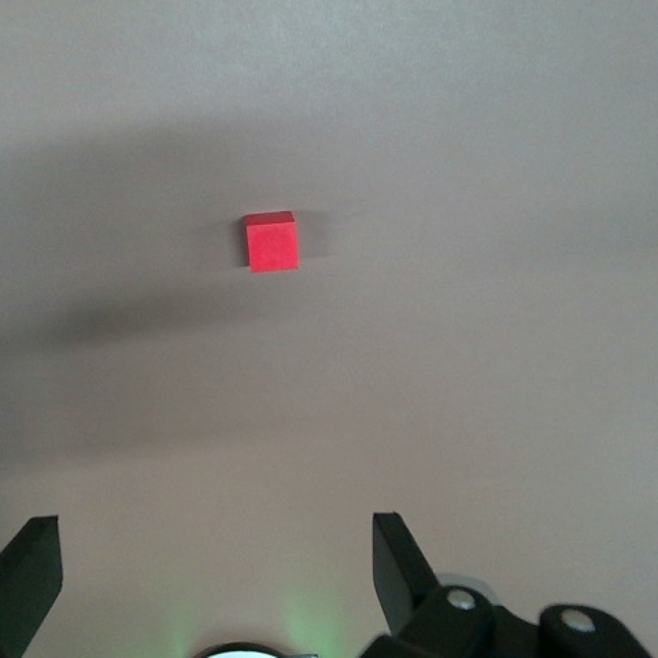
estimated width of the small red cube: 1.4 inches.
